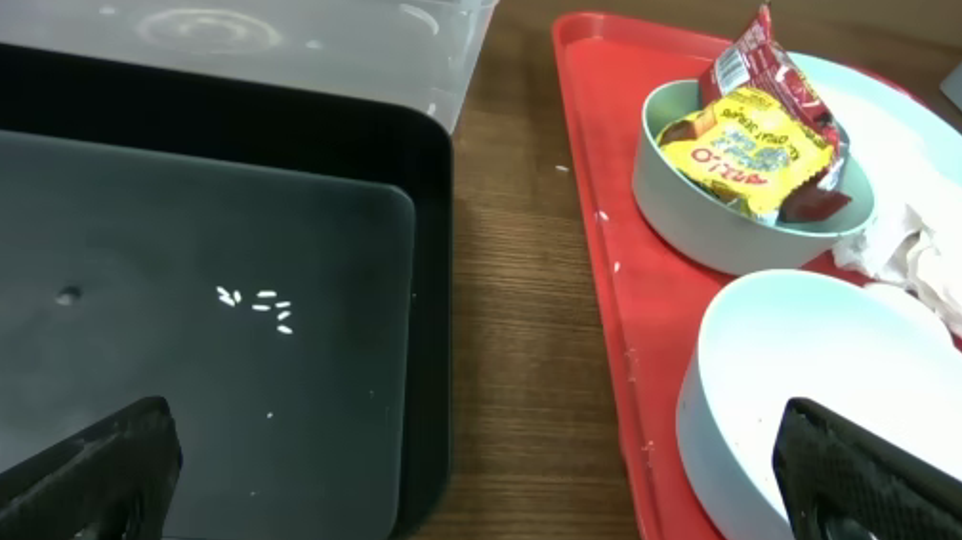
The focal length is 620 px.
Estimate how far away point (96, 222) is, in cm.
24.4
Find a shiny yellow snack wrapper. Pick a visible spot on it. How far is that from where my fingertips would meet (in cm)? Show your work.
Where the fingertips would meet: pixel (476, 430), depth ≈ 9.5 cm
Shiny yellow snack wrapper: pixel (741, 145), depth ≈ 28.1 cm
Forward = object depth - fingertip depth = 28.1 - 9.5 = 18.6 cm
Right of the fingertips ≈ 11.9 cm
Down from the fingertips ≈ -6.4 cm
Straight-line distance = sqrt(forward^2 + right^2 + down^2) = sqrt(18.6^2 + 11.9^2 + (-6.4)^2) = 23.0 cm
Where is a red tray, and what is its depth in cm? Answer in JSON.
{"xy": [623, 56], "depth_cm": 44.6}
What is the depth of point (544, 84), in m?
0.397
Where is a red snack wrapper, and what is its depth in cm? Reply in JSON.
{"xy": [754, 63], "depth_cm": 31.0}
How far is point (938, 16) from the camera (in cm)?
60.3
